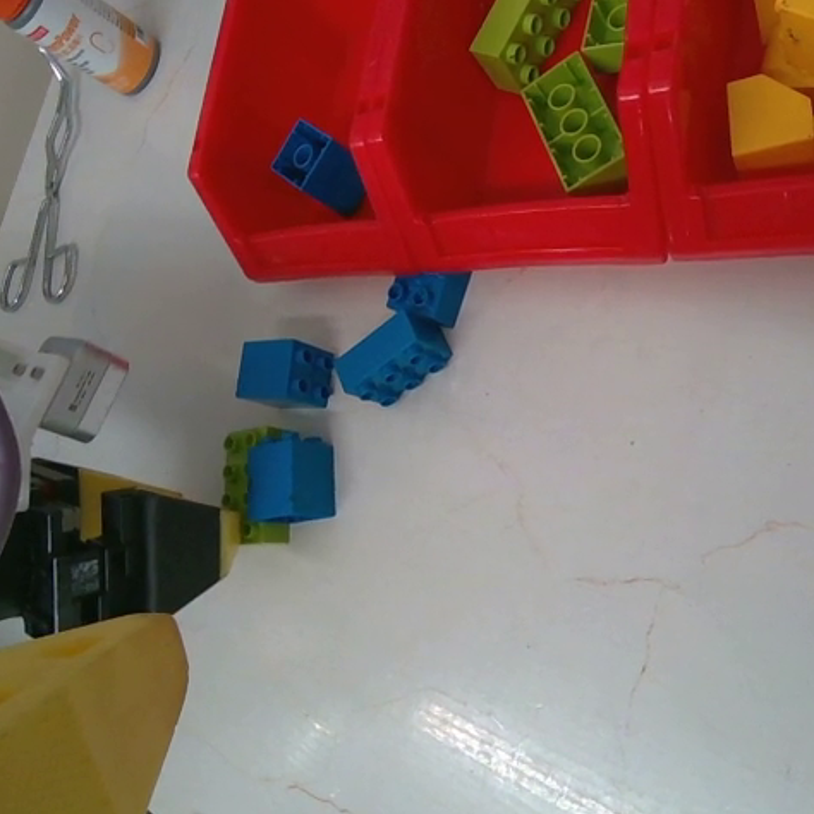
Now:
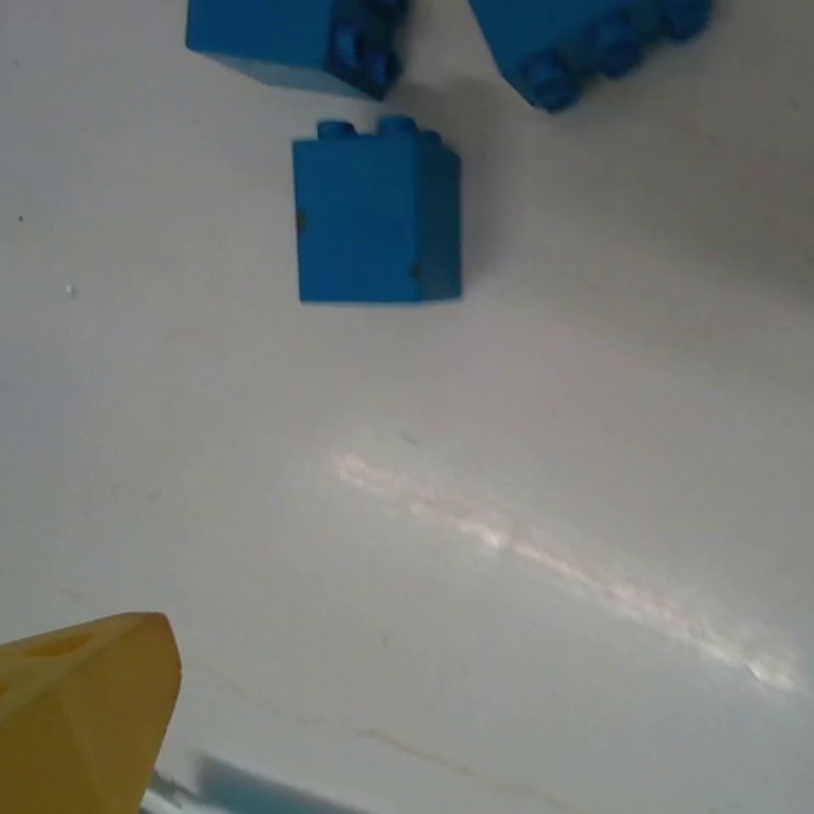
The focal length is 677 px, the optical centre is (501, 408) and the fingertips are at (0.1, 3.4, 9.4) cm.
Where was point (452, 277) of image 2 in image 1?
[326, 504]
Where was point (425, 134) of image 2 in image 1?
[306, 439]
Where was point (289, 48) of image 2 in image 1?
[273, 390]
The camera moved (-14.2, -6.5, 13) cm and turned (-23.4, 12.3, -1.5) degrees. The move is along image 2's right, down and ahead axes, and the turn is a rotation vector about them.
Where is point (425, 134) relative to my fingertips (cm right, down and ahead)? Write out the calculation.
Same point in image 1: (306, 439)
Lens distortion: small
With the camera's turn undone = (306, 439) rotated by (23.4, -12.3, 1.5) degrees = (115, 130)
Disparity in x = 115 − 425 = -310 px
Pixels from centre = 115 − 501 = -386 px
Depth = (focal length × move right − pixels from centre × move ahead) ÷ disparity = (677 × (-14.2) − (-386) × 13) ÷ (-310) = (-9613.4 − (-5018)) ÷ (-310) = -4595.4 ÷ (-310) = 14.8 cm
Right of the camera = (x − centre x) × depth ÷ focal length = (425 − 501) × 14.8 ÷ 677 = -1.7 cm
Down from the camera = (y − centre y) × depth ÷ focal length = (134 − 408) × 14.8 ÷ 677 = -6.0 cm
Offset = (right, down, depth) − fingertips = (-1.7, -6.0, 14.8) − (0.1, 3.4, 9.4) = (-1.8, -9.4, 5.4) cm
Between the fingers? no
